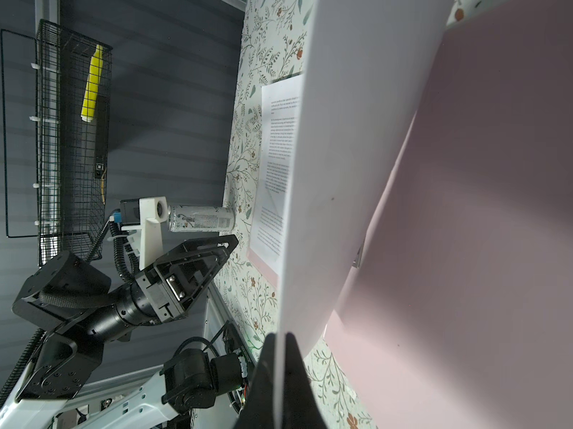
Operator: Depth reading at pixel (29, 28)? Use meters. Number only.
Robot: 0.420
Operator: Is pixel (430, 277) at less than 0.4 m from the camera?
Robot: Yes.
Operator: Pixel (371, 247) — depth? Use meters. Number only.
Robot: 0.252
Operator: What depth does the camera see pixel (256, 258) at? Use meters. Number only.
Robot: 0.478
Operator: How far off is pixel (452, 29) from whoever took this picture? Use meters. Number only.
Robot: 0.195
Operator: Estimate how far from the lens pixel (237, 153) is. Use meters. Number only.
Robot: 0.580
